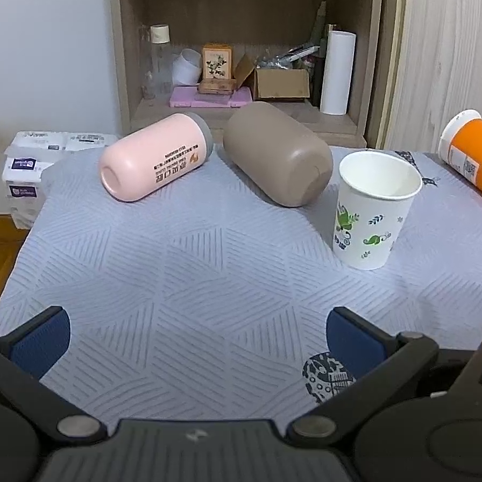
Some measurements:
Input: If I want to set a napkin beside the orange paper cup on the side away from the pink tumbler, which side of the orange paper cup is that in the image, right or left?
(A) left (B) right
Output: (B) right
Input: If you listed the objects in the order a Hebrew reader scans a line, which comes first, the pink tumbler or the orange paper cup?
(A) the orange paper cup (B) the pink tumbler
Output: (A) the orange paper cup
